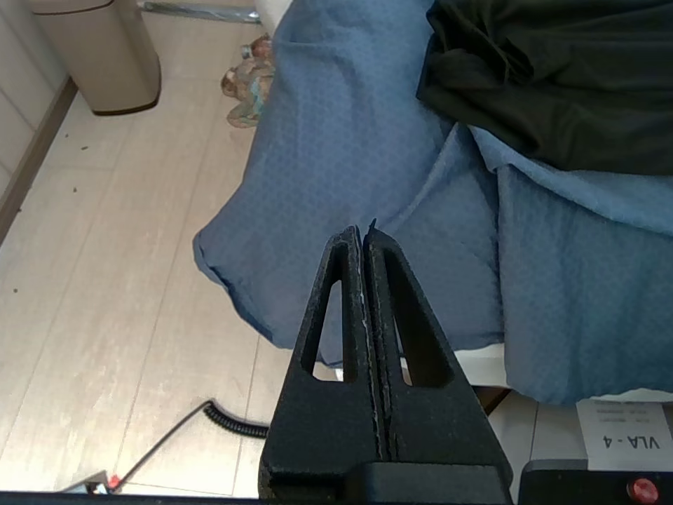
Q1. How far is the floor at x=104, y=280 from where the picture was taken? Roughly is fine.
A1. Close to 100cm.

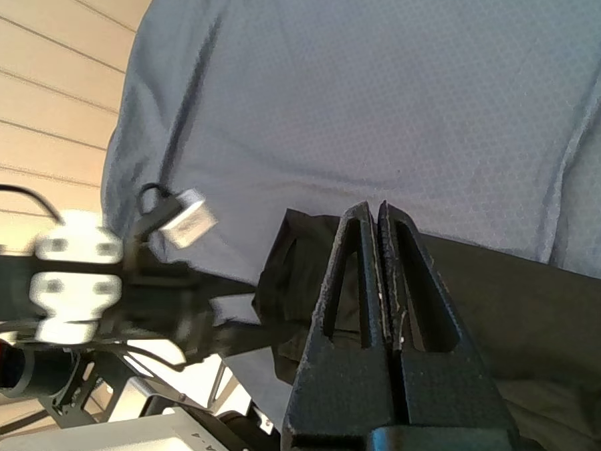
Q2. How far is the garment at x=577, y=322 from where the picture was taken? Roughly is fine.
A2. Close to 29cm.

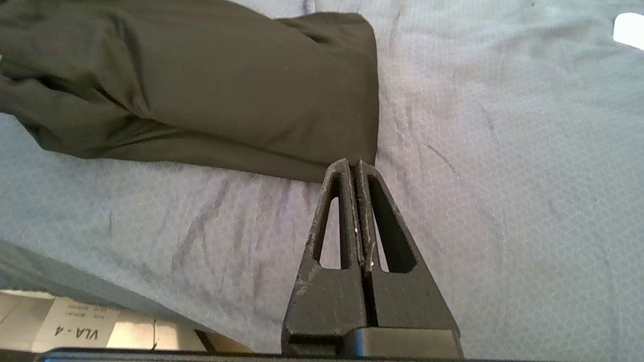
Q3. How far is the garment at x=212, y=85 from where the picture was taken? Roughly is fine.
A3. Close to 27cm.

